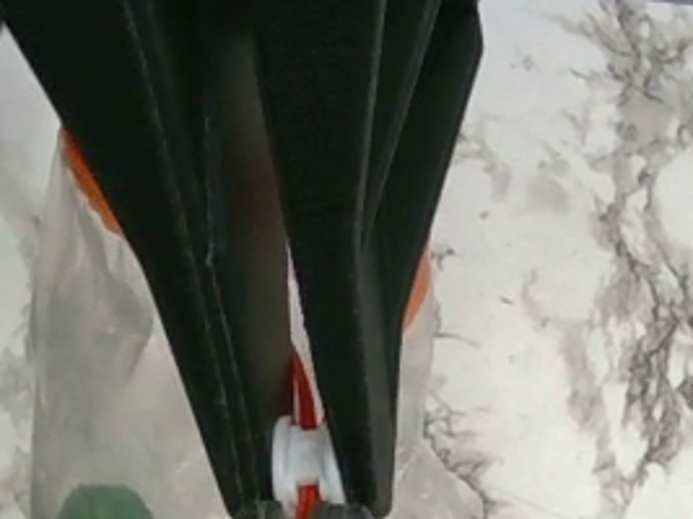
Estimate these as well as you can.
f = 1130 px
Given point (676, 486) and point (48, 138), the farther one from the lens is point (48, 138).
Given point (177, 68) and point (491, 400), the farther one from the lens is point (491, 400).
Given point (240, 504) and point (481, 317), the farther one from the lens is point (481, 317).
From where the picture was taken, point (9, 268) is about 46 cm away.
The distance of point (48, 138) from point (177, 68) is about 41 cm.
